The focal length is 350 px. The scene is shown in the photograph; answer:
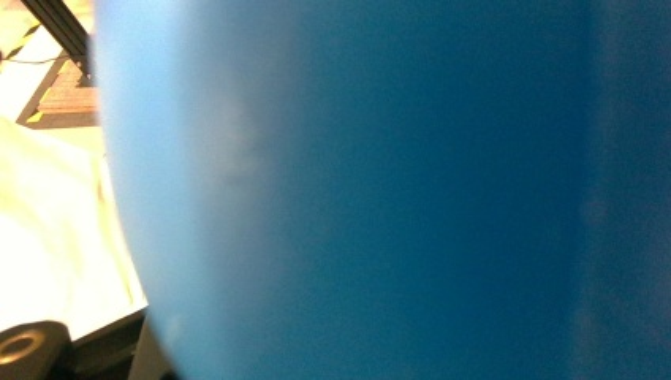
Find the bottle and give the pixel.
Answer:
(380,190)

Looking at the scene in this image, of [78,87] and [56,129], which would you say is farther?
[78,87]

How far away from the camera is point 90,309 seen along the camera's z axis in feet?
1.007

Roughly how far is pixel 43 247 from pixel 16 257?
0.70 inches

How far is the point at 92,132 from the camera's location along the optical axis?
1238mm

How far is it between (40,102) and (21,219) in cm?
144.3

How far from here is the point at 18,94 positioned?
1.401 meters

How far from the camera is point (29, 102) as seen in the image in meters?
1.363

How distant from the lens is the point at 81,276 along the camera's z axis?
1.015ft

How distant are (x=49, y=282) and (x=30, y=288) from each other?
13mm

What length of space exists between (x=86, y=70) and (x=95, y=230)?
56.26 inches

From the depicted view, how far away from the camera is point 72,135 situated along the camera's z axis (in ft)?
4.079

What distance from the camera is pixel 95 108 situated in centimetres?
130.2

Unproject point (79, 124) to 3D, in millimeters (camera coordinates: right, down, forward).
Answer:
(-950, -242, 1271)

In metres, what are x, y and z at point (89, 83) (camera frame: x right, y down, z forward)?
(-0.998, -0.431, 1.386)

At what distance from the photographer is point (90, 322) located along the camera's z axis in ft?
0.996

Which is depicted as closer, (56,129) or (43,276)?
(43,276)

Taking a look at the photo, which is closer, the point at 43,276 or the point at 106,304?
the point at 43,276
